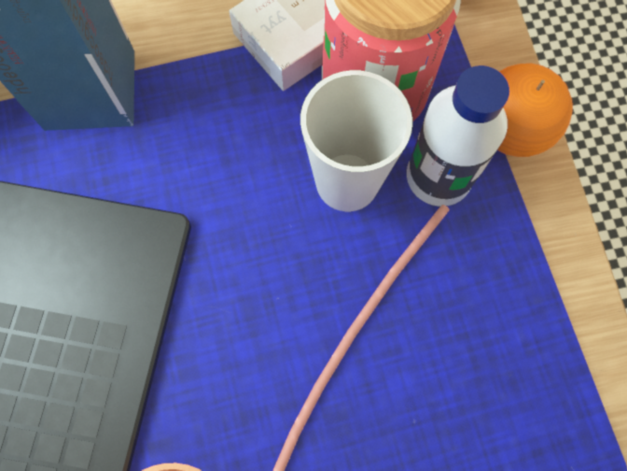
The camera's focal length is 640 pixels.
**Question:** From where the camera is, is the bottle at (459, 136) the more distant one compared to the point at (193, 105)?
Options: No | Yes
**Answer:** No

**Question:** In this picture, how far from the camera is the point at (119, 254)?
Options: 45.0 cm | 23.9 cm
**Answer:** 45.0 cm

**Question:** depth from camera for the cup at (354, 135)
Options: 67.5 cm | 30.8 cm | 45.6 cm | 100.0 cm
**Answer:** 45.6 cm

**Question:** Find the distance between the point at (416, 150) and the camera.
Options: 43.5 cm | 83.4 cm | 306.6 cm | 159.9 cm
**Answer:** 43.5 cm

